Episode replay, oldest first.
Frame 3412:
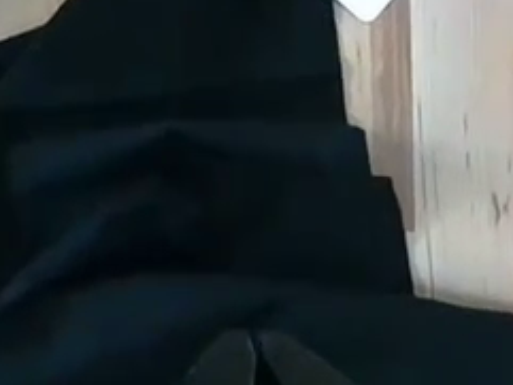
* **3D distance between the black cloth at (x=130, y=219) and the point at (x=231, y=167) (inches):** 2.1
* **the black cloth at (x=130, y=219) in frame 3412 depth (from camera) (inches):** 12.6
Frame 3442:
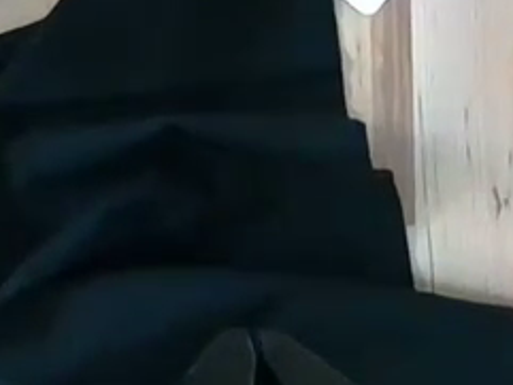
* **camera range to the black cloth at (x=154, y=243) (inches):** 12.8
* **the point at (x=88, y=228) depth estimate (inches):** 12.4
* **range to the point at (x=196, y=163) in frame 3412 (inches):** 12.4
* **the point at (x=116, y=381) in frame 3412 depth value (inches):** 12.7
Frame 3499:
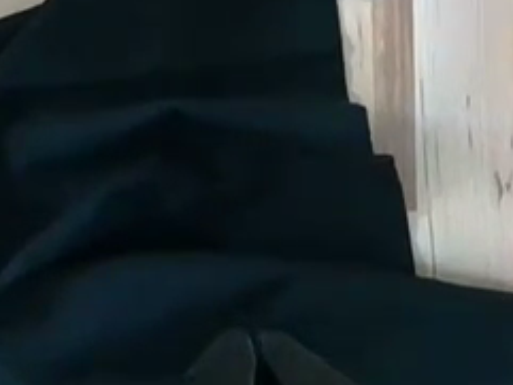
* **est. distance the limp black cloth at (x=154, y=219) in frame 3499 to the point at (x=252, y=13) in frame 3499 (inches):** 4.2
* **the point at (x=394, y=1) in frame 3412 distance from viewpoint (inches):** 13.1
